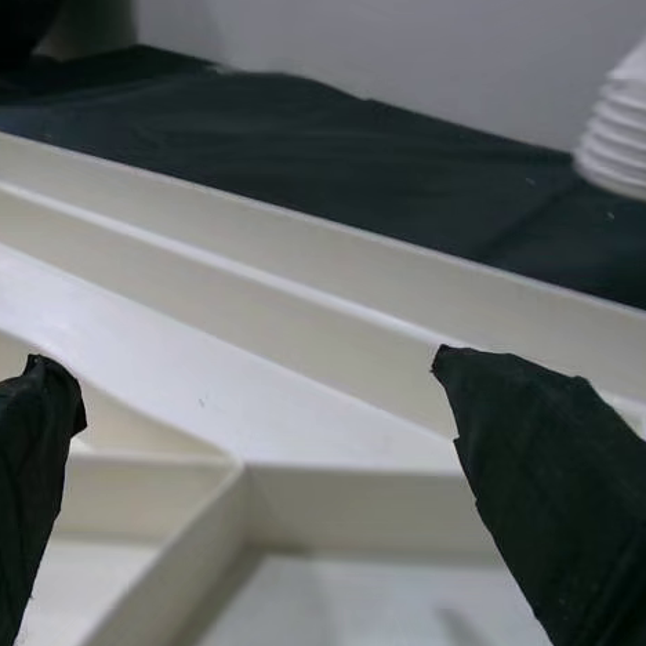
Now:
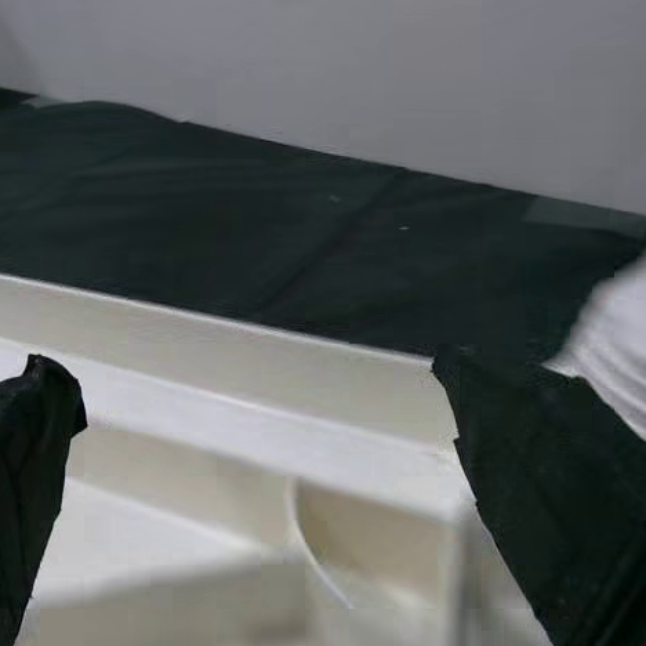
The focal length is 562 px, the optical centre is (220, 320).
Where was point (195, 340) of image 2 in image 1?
[439, 275]
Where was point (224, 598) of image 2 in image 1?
hidden
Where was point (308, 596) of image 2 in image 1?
hidden
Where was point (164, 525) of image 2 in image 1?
[410, 432]
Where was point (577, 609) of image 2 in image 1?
on the gripper
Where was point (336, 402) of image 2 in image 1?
[586, 345]
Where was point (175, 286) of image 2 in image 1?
hidden
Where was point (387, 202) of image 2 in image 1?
[586, 185]
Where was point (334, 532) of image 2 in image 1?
hidden
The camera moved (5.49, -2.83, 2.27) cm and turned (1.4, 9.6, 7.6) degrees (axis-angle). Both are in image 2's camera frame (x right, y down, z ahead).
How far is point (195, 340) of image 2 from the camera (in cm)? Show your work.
In image 1: (439, 275)
Lens distortion: small
With the camera's turn undone = (439, 275) rotated by (-1.4, -9.6, -7.6) degrees = (330, 270)
Parallax in x = 330 - 195 = 135 px
Pixels from centre = 330 - 220 = 110 px
Depth = (focal length * move right - pixels from centre * move ahead) / parallax = (562 * 5.49 - 110 * 2.27) / 135 = (3085.38 - 249.7) / 135 = 2835.68 / 135 = 21.0 cm
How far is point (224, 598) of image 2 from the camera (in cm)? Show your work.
In image 1: hidden, so can't triangulate
Depth: about 15.5 cm
